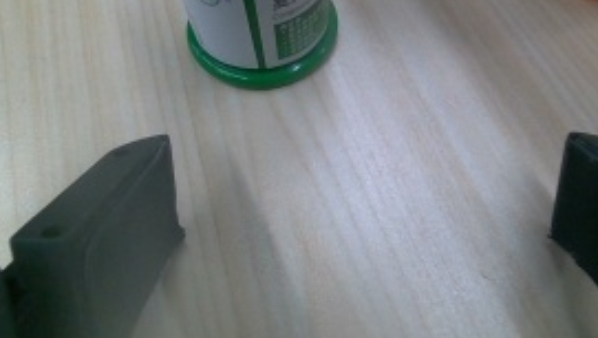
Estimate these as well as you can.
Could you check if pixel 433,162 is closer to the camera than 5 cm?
No
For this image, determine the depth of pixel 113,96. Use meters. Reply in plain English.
Pixel 113,96 appears at a camera distance of 0.121 m.
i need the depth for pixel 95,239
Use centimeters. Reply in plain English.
Looking through the camera, pixel 95,239 is about 6.4 cm away.
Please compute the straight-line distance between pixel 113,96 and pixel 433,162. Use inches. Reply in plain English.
The vector from pixel 113,96 to pixel 433,162 has a length of 3.1 in.
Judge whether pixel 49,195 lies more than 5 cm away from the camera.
Yes
